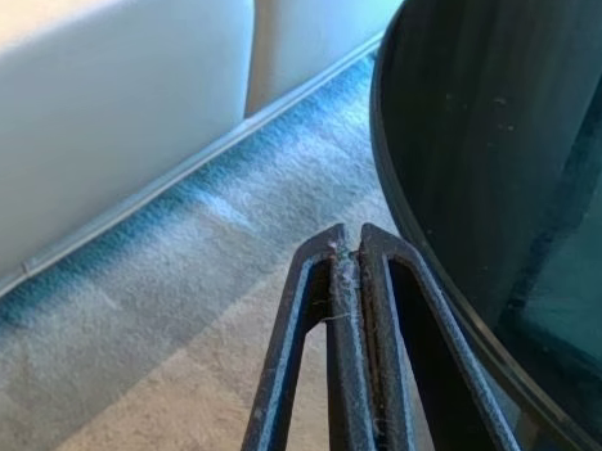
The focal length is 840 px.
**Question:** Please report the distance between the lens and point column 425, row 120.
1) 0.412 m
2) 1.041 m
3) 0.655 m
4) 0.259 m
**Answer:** 3)

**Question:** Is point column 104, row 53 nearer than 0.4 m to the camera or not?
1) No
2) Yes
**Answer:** 1)

